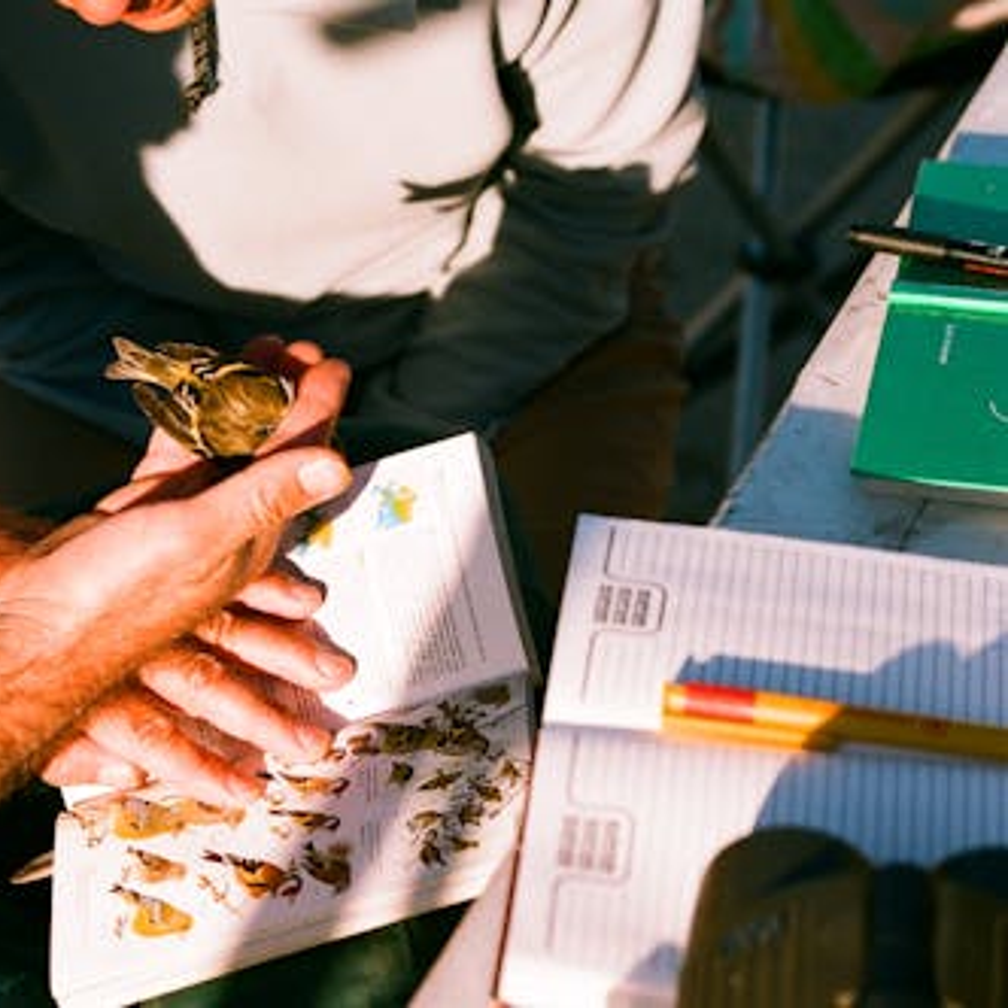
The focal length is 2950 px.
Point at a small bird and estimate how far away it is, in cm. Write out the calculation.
Pixel: (201, 396)
Edges: (113, 362), (277, 423)
Apparent span = √((277 - 113)² + (423 - 362)²) = 175 px
Real span ≈ 8.5 cm
Distance from the camera = focal length × real span / apparent span = 2950 × 8.5 / 175 = 143.3 cm
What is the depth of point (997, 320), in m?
1.307
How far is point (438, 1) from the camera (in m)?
1.562
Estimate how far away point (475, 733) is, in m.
1.326
